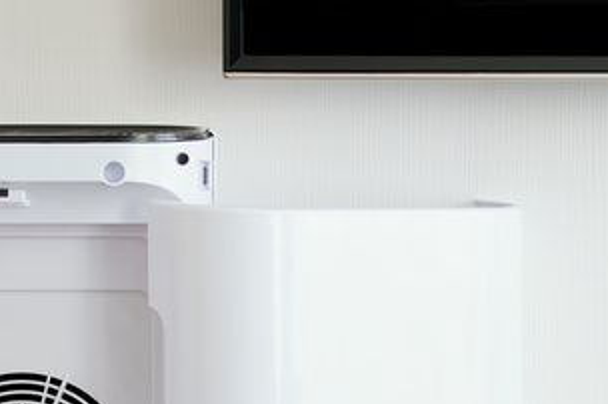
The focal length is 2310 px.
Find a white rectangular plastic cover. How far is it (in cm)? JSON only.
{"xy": [341, 337], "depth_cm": 178.0}
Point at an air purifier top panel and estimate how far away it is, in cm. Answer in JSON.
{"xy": [3, 133], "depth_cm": 185.6}
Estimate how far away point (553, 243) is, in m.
2.046
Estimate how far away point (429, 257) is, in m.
1.784
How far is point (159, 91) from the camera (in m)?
2.028
